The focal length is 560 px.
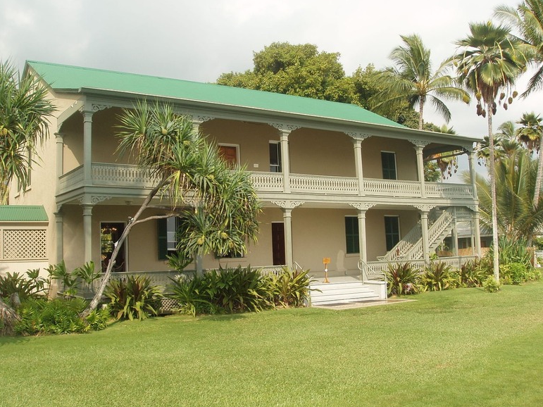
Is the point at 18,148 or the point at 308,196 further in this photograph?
the point at 308,196

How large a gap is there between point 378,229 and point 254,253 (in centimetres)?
666

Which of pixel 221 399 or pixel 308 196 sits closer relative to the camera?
pixel 221 399

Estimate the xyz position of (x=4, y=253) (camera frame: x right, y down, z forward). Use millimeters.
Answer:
(-8231, 1552, 17249)

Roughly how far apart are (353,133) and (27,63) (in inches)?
480

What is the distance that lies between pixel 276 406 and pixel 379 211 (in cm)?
1909

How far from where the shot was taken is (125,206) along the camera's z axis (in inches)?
743

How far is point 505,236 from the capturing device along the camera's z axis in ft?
90.6

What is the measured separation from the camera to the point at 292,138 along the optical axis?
2269cm

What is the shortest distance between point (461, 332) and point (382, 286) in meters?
7.62

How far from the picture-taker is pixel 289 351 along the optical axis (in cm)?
1033

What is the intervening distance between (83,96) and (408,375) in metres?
11.6

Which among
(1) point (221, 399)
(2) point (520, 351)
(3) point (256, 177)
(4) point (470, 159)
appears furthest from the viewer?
(4) point (470, 159)

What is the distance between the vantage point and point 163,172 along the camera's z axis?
13925 millimetres

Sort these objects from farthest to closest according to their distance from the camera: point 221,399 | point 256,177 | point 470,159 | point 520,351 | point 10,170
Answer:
point 470,159 > point 256,177 > point 10,170 > point 520,351 > point 221,399

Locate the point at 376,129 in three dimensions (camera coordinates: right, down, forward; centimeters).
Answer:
(404, -286, 2156)

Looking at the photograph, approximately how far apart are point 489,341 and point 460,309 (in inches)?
199

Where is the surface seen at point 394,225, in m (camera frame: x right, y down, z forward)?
(5.64, 1.02, 25.78)

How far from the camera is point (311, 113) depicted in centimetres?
2199

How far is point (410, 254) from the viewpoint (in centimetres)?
2245

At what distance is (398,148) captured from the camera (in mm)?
26044

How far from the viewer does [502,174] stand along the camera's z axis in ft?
91.8
